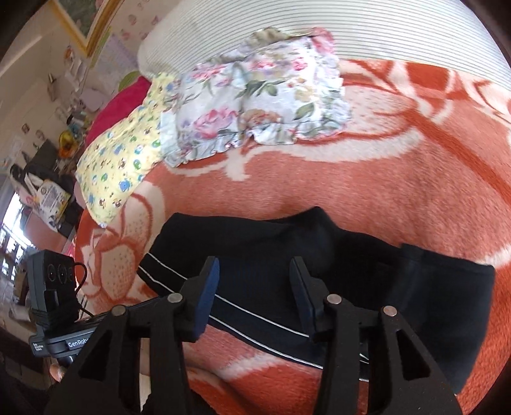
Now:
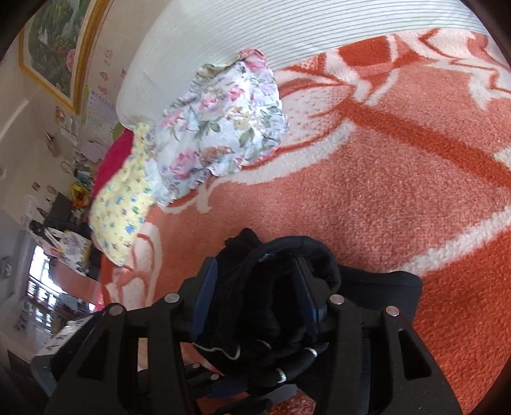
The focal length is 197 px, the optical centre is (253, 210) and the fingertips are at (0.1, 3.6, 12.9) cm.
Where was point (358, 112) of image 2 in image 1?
[426, 125]
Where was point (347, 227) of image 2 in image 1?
[428, 226]
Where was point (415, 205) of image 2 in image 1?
[478, 218]
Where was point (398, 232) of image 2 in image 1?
[467, 238]
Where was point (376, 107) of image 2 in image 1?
[442, 127]
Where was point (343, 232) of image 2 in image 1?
[424, 230]
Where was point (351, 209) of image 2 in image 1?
[429, 210]
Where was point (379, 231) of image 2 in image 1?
[454, 234]
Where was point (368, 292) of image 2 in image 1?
[460, 280]
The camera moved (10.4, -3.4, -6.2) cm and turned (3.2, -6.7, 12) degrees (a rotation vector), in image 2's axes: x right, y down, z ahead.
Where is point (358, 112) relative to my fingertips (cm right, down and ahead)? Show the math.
Match in image 1: (426, 125)
Lens distortion: too large to triangulate
Estimated depth ≈ 23.6 cm
Right of the camera ≈ 15.7 cm
Down from the camera ≈ -14.6 cm
Offset = (right, down, depth) - fingertips = (15.7, -14.6, 23.6) - (0.1, 3.6, 12.9) = (15.6, -18.2, 10.7) cm
Between the fingers? no
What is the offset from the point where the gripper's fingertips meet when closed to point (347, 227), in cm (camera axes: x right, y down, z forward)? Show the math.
Match in image 1: (428, 226)
Lens distortion: too large to triangulate
Estimated depth ≈ 18.5 cm
Right of the camera ≈ 9.7 cm
Down from the camera ≈ 1.7 cm
Offset = (right, down, depth) - fingertips = (9.7, 1.7, 18.5) - (0.1, 3.6, 12.9) = (9.6, -1.9, 5.6) cm
Between the fingers? no
